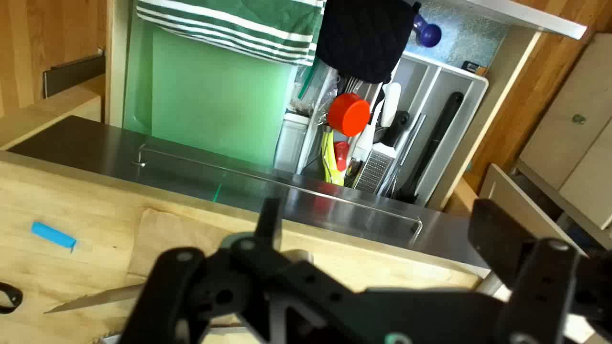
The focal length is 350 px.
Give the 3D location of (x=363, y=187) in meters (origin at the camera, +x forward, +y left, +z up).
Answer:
(0.895, -0.140, -0.036)

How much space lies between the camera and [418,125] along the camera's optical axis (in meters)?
0.811

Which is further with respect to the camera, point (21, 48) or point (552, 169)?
point (552, 169)

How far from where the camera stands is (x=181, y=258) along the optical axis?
0.342 feet

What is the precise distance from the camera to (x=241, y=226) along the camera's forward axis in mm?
451

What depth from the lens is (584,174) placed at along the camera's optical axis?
1225 mm

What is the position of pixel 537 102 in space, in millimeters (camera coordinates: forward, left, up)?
(1462, -954, 292)

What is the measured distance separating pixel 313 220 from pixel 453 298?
459 mm

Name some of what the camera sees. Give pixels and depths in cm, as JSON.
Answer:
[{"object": "dark metal strip", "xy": [334, 210], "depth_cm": 60.2}, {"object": "pulled-out drawer", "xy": [493, 103], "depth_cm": 69.8}, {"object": "grey divided tray", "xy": [437, 98], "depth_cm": 79.0}, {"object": "grater", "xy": [376, 169], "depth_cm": 87.0}]

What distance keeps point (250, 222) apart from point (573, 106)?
1.442 metres

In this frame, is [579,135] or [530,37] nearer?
[530,37]

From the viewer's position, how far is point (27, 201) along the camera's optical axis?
17.04 inches

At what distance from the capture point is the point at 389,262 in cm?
49.4

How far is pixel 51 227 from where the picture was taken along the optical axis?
451 millimetres

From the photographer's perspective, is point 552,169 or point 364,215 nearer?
point 364,215

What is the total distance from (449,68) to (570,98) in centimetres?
95.4

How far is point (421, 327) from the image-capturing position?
0.264 feet

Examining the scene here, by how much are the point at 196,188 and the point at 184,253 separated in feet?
1.509
